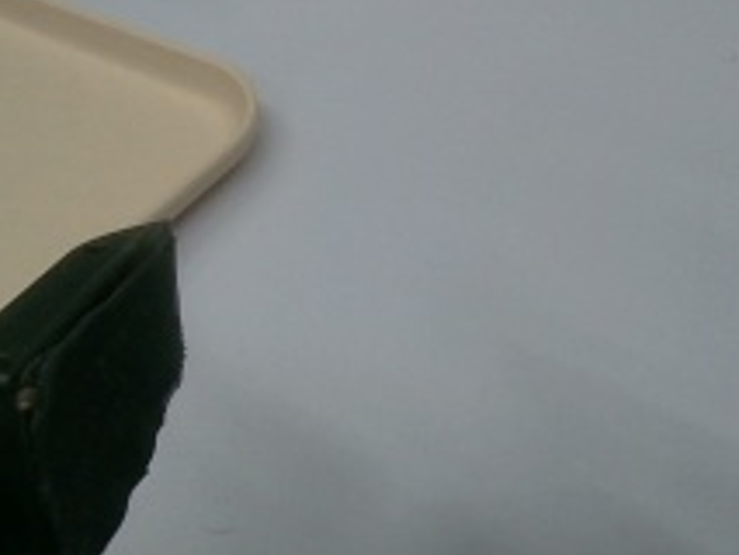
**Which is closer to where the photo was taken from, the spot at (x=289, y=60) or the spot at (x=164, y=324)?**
spot at (x=164, y=324)

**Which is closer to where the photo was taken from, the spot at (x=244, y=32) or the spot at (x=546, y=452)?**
spot at (x=546, y=452)

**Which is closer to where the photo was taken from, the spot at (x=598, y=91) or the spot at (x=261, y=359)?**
spot at (x=261, y=359)

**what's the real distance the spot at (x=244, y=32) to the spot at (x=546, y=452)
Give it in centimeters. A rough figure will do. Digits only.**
20

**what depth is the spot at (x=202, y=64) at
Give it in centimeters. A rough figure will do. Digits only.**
25

